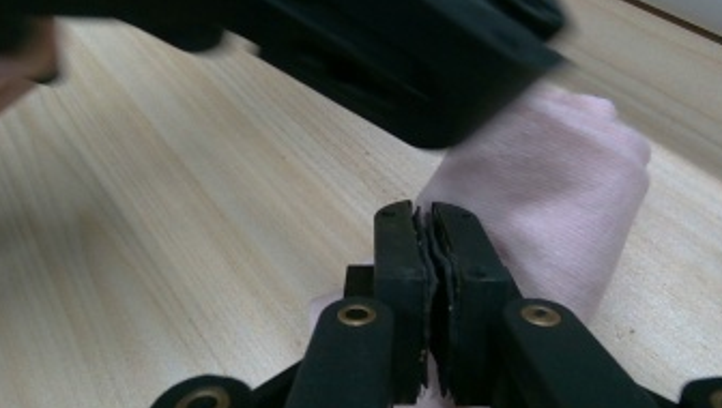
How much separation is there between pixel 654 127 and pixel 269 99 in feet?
0.421

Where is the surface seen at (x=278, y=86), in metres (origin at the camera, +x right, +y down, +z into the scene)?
(-0.031, -0.044, 0.177)

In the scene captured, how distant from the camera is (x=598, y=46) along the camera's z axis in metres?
0.152

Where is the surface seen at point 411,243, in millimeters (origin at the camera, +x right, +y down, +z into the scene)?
(9, 7, 85)

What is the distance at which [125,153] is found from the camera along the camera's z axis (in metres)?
0.179

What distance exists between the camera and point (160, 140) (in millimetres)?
178

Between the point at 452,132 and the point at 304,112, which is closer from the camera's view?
the point at 452,132

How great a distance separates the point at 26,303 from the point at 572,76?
194 mm

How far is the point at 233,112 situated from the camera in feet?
0.578

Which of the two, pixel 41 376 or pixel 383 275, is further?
pixel 41 376

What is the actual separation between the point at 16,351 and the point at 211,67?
119 millimetres

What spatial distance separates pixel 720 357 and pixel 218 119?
0.169 meters

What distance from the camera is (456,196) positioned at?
0.098 m

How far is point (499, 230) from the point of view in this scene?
0.319 ft

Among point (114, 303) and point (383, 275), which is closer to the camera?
point (383, 275)

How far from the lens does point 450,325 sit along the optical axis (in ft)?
0.241

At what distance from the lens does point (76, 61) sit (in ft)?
0.692

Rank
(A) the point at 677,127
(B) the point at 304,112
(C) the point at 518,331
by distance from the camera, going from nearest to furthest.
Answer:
(C) the point at 518,331 → (A) the point at 677,127 → (B) the point at 304,112

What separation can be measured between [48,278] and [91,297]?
0.020 metres

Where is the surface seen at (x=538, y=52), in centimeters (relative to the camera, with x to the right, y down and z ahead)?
(2.4, -2.0, 6.1)

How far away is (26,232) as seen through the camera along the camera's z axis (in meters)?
0.171

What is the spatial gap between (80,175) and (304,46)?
154 mm

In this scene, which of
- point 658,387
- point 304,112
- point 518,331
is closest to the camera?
point 518,331
